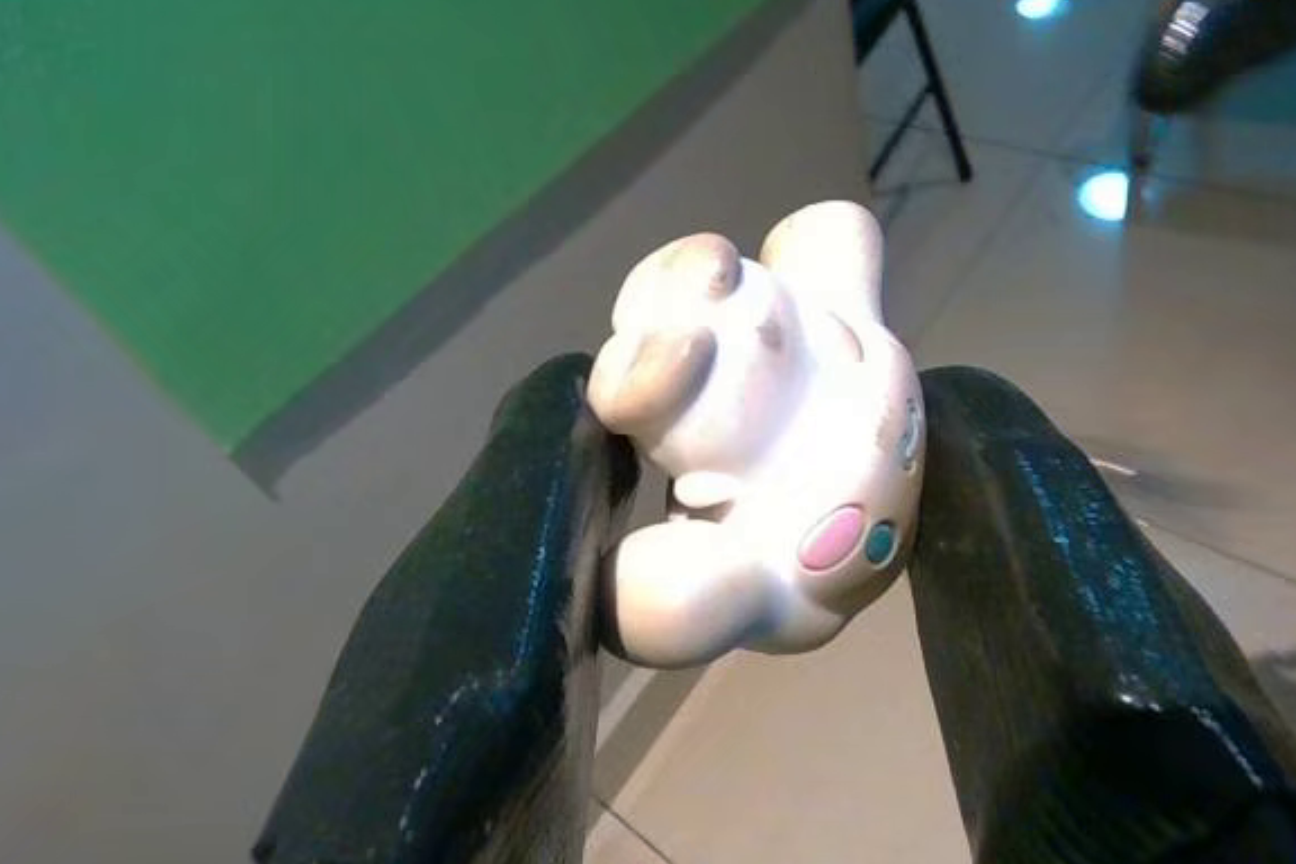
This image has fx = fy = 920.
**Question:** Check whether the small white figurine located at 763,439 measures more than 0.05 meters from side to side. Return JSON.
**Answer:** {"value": false}

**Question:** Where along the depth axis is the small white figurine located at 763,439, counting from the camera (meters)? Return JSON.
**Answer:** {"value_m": 0.081}

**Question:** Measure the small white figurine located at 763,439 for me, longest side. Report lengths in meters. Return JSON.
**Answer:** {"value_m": 0.037}

